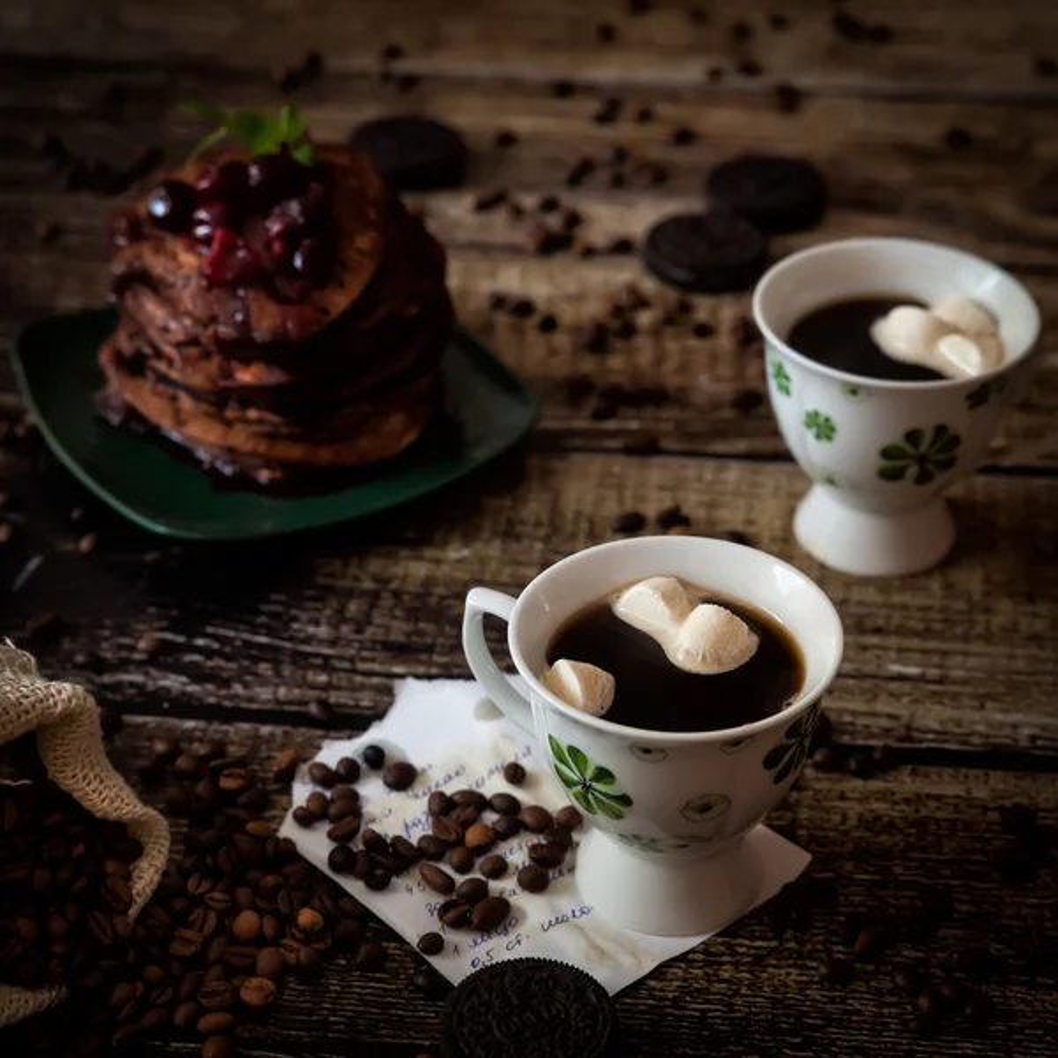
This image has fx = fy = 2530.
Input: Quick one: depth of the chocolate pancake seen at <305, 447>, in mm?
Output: 848 millimeters
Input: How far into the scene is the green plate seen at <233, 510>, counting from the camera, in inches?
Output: 33.3 inches
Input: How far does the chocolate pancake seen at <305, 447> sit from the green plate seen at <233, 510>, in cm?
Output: 3.2 centimeters
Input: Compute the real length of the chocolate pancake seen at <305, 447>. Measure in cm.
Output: 10.5 centimeters
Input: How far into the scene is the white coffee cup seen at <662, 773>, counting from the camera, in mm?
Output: 650 millimeters
